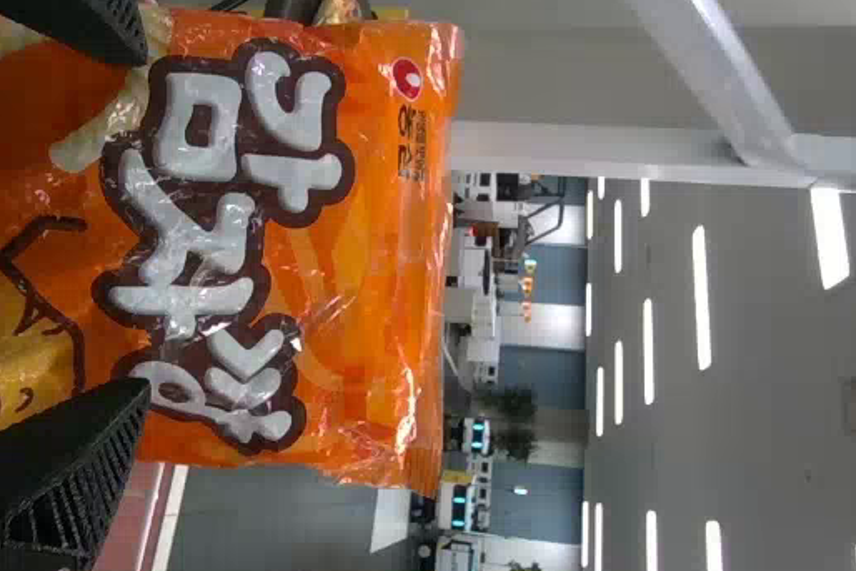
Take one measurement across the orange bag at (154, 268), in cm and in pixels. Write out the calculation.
True size ≈ 14.0 cm
Opposite edges: (149, 461), (163, 5)
Size in pixels = √((163 - 149)² + (461 - 5)²) = 456 px
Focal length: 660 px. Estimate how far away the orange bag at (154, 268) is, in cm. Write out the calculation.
Distance = focal length × true size / size in pixels = 660 × 14.0 / 456 = 20.3 cm
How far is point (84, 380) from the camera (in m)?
0.182
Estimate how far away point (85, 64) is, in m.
0.171
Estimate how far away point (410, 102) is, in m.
0.222
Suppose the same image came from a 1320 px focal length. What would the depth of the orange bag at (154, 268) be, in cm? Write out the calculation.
Distance = focal length × true size / size in pixels = 1320 × 14.0 / 456 = 40.5 cm
